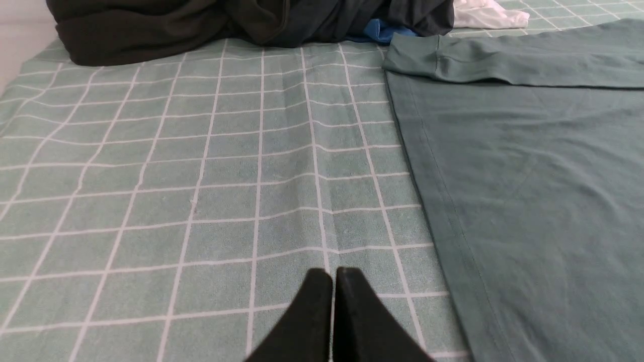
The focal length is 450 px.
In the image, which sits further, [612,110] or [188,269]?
[612,110]

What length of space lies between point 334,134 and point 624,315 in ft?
0.844

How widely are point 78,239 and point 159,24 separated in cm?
31.3

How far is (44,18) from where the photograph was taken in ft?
2.416

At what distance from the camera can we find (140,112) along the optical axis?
1.523ft

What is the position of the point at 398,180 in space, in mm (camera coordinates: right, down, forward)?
(60, -5, 366)

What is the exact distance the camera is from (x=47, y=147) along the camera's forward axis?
412 millimetres

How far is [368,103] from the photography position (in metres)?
0.463

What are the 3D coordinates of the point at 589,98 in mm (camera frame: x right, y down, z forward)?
(262, -87, 451)

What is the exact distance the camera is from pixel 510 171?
0.369m

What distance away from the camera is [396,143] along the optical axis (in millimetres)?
406

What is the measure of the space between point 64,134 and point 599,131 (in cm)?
49.3

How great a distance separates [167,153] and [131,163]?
31 mm

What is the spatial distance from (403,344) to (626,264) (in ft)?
0.916

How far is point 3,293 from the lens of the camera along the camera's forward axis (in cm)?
28.9

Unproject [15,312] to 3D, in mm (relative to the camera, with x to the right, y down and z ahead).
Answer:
(-188, 77, 277)

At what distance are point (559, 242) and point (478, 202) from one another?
0.196 feet

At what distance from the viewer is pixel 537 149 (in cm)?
39.0

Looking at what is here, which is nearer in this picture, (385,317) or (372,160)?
(385,317)

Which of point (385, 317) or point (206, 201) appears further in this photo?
point (206, 201)

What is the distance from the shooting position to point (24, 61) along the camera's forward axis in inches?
23.86

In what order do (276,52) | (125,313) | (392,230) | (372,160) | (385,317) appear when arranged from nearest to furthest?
1. (385,317)
2. (125,313)
3. (392,230)
4. (372,160)
5. (276,52)

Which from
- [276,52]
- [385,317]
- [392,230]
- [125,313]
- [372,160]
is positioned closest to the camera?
[385,317]
